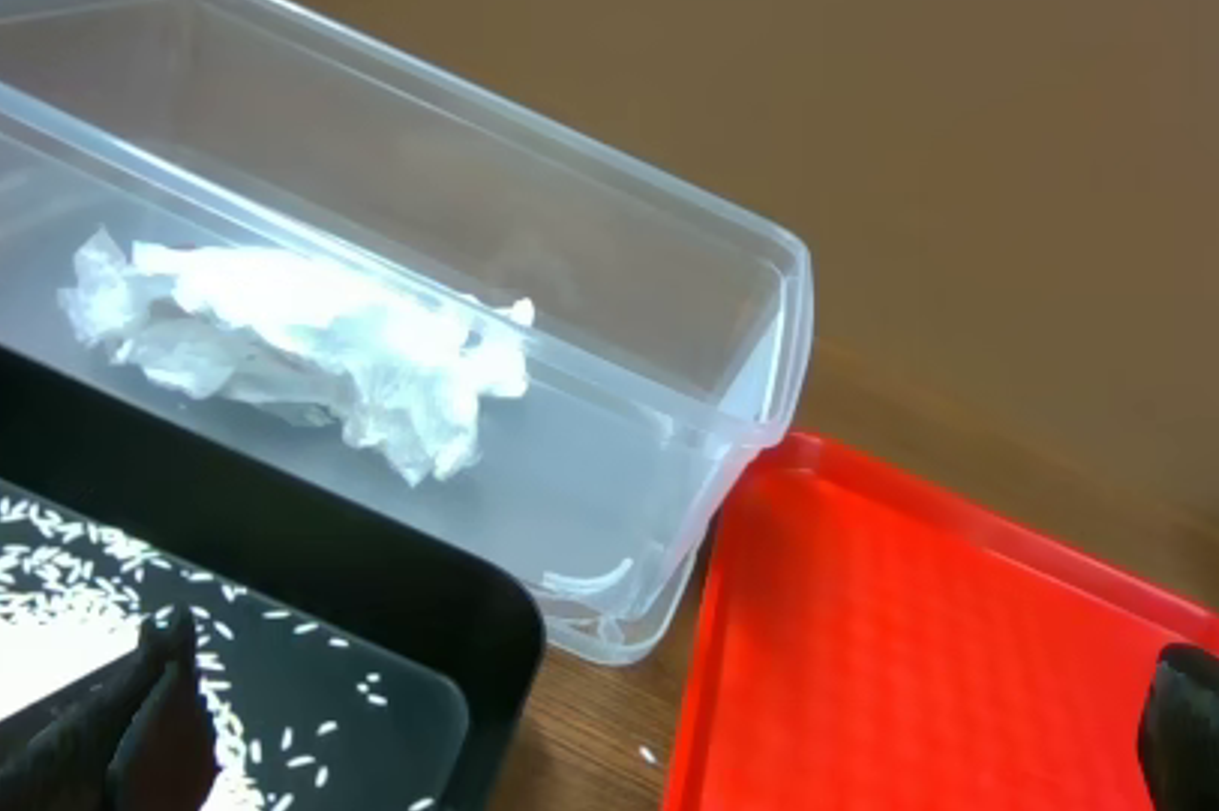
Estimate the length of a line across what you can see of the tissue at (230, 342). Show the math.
True size ≈ 14.9 cm
Opposite edges: (62, 307), (500, 399)
Size in the image = √((500 − 62)² + (399 − 307)²) = 448 px
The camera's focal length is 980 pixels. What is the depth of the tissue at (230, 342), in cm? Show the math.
Distance from the camera = focal length × true size / size in the image = 980 × 14.9 / 448 = 32.6 cm
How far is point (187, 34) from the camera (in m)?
0.448
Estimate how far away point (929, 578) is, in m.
0.447
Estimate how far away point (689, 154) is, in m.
0.608
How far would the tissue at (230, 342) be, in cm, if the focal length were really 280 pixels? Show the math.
Distance from the camera = focal length × true size / size in the image = 280 × 14.9 / 448 = 9.3 cm
